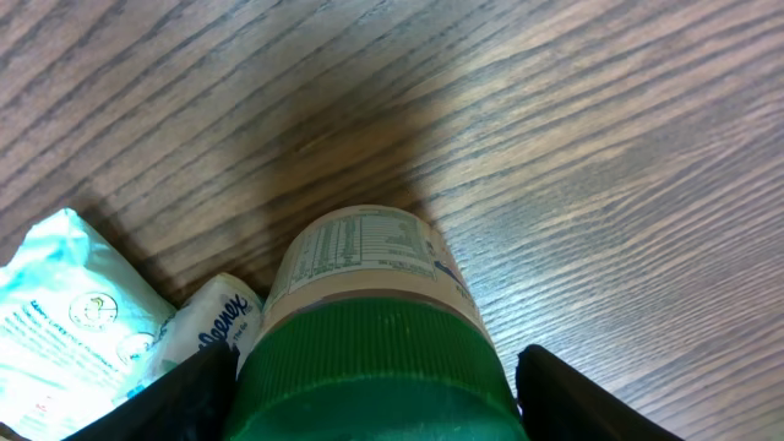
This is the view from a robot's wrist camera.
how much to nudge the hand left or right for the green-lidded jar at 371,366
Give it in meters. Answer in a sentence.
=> The side offset from the fingertips to the green-lidded jar at 371,366 works out to 0.003 meters left.
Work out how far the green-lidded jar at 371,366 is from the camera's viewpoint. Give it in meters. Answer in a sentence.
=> Relative to the camera, the green-lidded jar at 371,366 sits at a depth of 0.070 meters.
